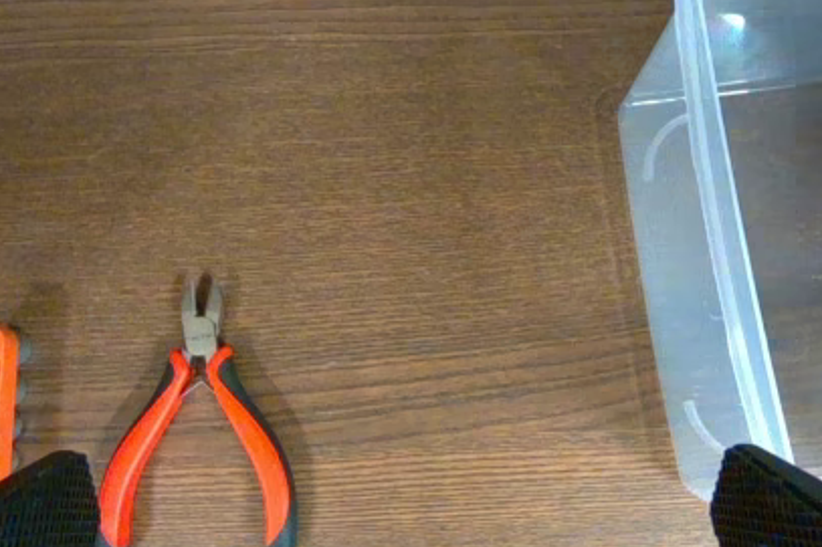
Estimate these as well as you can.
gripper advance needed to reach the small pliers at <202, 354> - 142 mm
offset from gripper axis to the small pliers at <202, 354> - 81 mm left and 77 mm down
